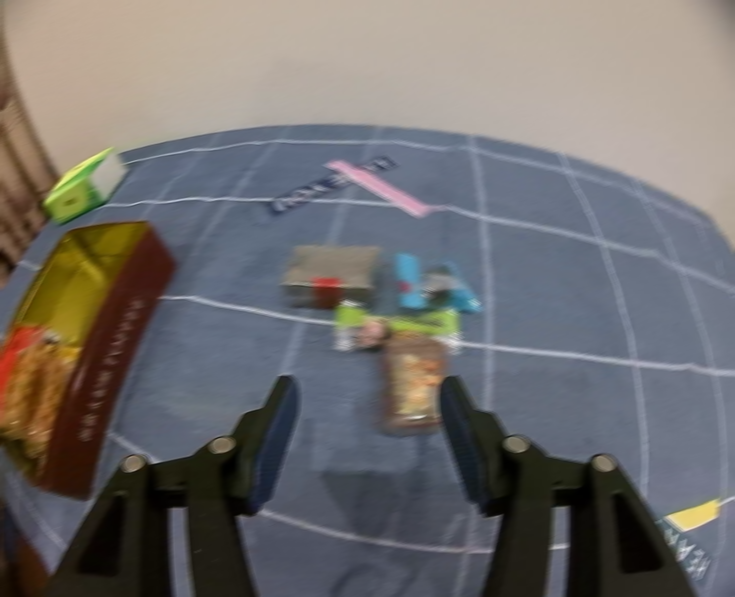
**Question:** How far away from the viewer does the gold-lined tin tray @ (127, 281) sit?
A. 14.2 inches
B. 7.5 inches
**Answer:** B.

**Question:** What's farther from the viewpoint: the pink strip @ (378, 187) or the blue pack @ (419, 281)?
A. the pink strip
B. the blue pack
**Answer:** A.

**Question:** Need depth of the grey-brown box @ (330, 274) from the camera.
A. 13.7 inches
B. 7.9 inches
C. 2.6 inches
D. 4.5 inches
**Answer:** B.

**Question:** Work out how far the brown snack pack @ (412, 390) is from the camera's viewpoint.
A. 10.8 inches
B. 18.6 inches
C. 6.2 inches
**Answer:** C.

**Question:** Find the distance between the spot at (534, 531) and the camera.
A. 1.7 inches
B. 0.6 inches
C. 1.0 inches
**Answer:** A.

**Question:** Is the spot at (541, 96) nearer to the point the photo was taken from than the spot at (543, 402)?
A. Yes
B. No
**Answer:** B.

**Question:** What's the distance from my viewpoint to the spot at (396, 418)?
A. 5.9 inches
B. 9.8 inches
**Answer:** A.

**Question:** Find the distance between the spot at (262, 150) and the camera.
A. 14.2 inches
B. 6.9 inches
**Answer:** A.

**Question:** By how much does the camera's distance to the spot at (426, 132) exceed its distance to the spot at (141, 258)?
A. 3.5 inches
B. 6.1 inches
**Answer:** B.

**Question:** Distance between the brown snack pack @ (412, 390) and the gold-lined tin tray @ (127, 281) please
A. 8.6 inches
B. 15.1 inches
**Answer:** A.

